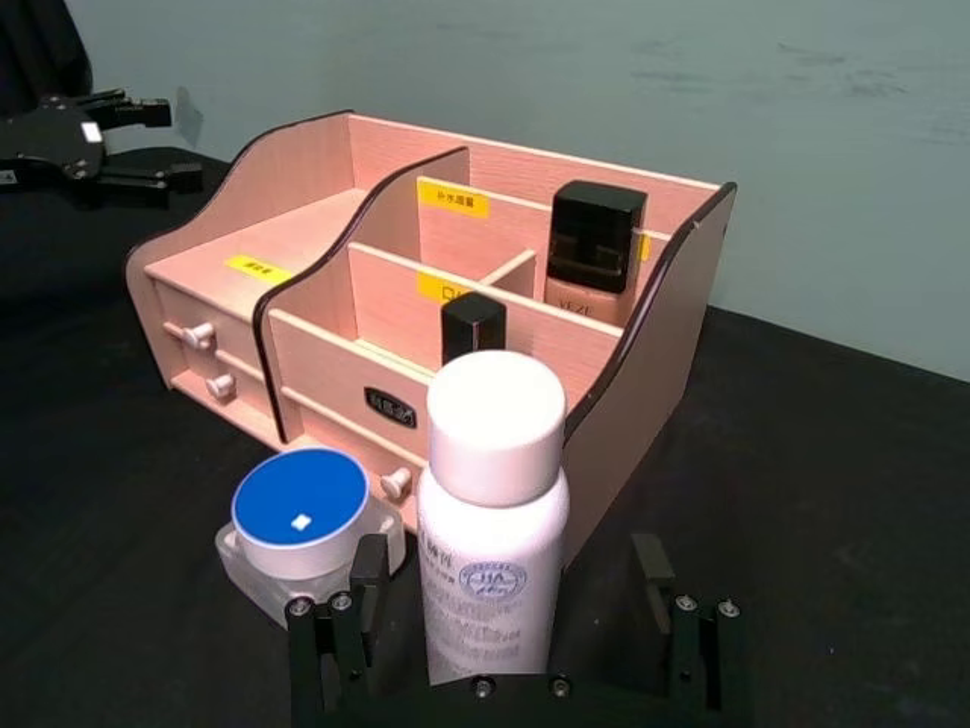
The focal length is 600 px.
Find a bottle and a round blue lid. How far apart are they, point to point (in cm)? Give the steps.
Bottle: pixel (493, 492), depth ≈ 14.7 cm
Round blue lid: pixel (297, 496), depth ≈ 23.7 cm
Offset in the image plane ≈ 7.9 cm
Depth offset = 23.7 - 14.7 = 9.0 cm
Straight-line distance = √(offset in the image plane² + depth offset²) = √(7.9² + 9.0²) = 12.0 cm
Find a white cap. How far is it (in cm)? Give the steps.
Position in the image: (496, 402)
Edge pixels: (497, 351), (497, 505)
Apparent span = 505 - 351 = 154 px
True span ≈ 4.0 cm
Depth = focal length · true span / apparent span = 600 · 4.0 / 154 = 15.6 cm
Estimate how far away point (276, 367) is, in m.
0.305
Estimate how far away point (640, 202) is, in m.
0.257
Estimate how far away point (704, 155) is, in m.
0.443
